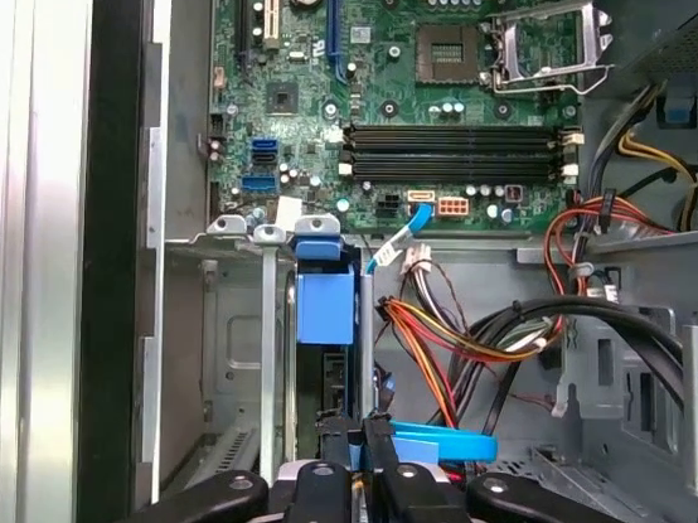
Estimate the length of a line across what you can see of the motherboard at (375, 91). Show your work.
Actual size ≈ 24.2 cm
Edges: (212, 91), (573, 91)
Apparent size = 573 - 212 = 361 px
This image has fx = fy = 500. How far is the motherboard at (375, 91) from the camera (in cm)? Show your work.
Depth = focal length · actual size / apparent size = 500 · 24.2 / 361 = 33.5 cm
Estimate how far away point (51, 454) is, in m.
0.345
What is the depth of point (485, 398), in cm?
33.4
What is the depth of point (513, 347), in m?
0.282
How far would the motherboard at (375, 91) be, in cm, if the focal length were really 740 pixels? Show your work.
Depth = focal length · actual size / apparent size = 740 · 24.2 / 361 = 49.6 cm
